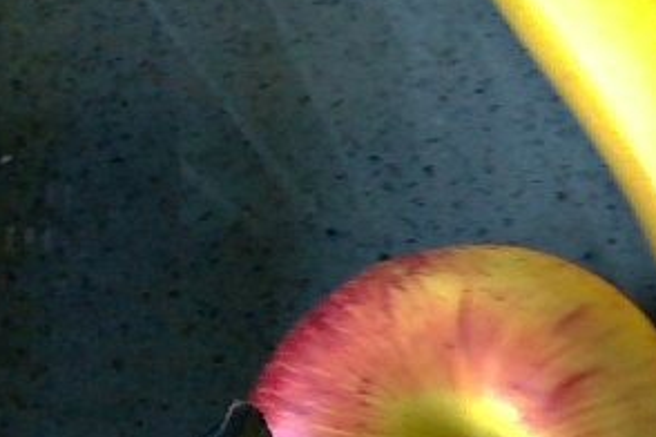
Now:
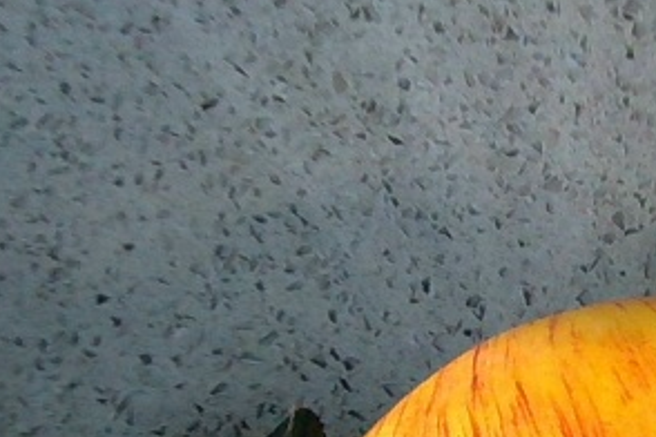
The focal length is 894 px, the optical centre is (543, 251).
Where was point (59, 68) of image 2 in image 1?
out of view
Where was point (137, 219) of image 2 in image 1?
out of view
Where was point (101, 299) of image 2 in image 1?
out of view
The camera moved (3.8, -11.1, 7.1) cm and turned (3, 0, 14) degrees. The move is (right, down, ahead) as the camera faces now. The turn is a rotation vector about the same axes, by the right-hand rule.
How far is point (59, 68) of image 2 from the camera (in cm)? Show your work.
In image 1: out of view, so can't triangulate
Depth ≈ 17.6 cm
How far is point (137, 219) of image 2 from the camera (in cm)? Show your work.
In image 1: out of view, so can't triangulate
Depth ≈ 16.7 cm
